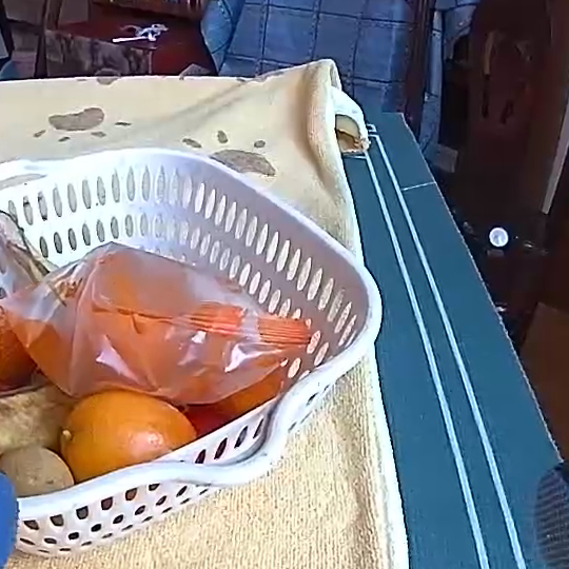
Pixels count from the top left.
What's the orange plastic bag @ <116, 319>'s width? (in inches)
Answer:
1.6 inches
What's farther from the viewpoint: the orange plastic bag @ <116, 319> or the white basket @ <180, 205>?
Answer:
The white basket
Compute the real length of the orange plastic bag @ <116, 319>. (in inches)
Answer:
4.1 inches
